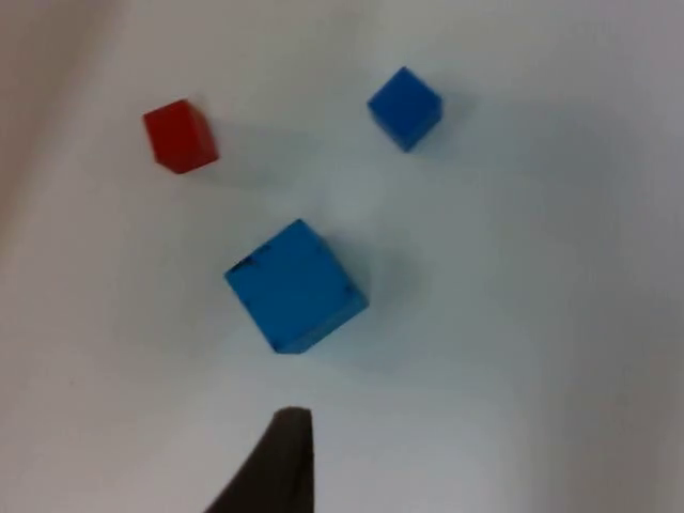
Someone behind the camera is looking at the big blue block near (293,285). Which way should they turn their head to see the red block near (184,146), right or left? Left
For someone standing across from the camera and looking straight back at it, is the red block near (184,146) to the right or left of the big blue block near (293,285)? Right
